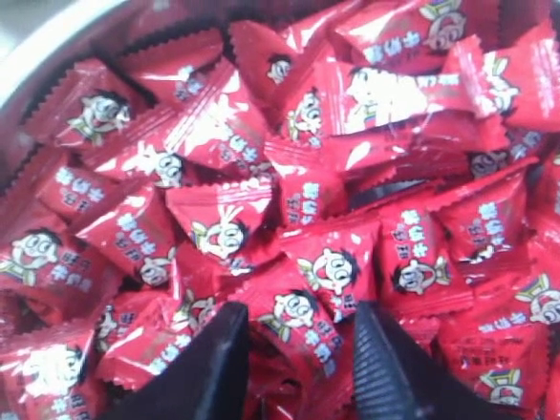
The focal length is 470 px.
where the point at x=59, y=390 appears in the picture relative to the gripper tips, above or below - Below.
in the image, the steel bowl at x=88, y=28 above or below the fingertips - Above.
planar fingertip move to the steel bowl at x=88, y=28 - 5.5 centimeters to the left and 7.3 centimeters up.
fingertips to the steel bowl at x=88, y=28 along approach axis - 3.0 centimeters.
